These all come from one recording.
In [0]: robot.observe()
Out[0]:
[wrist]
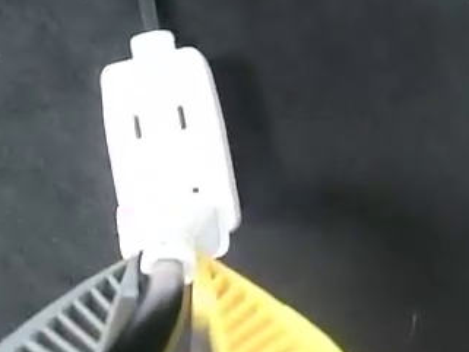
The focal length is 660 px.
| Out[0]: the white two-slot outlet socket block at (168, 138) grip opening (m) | 0.03 |
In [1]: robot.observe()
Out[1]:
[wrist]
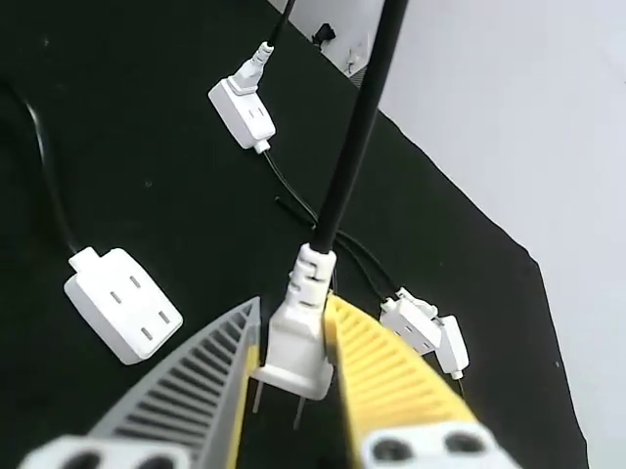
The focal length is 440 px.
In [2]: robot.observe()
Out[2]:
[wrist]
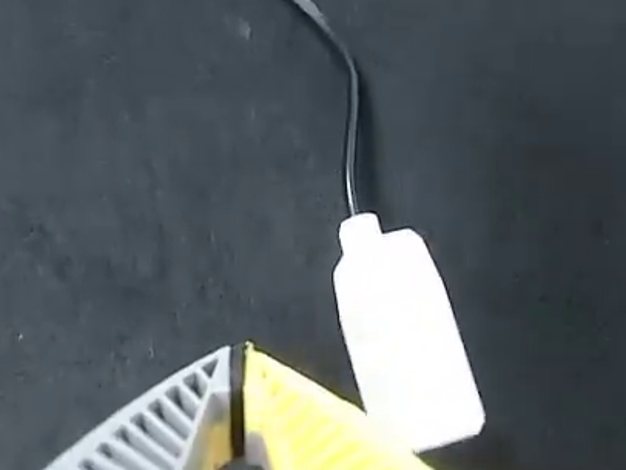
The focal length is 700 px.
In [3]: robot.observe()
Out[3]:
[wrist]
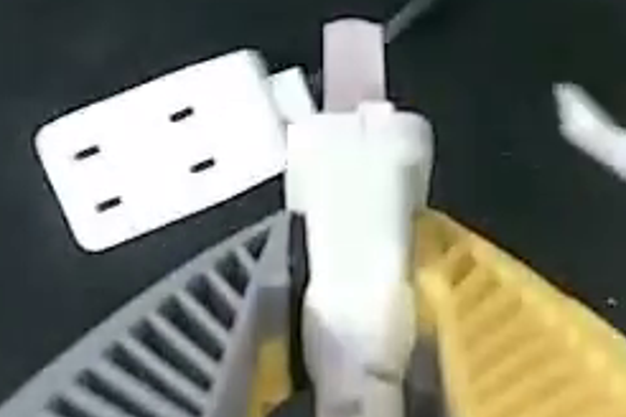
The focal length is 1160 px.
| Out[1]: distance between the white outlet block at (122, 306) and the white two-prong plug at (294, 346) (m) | 0.12 |
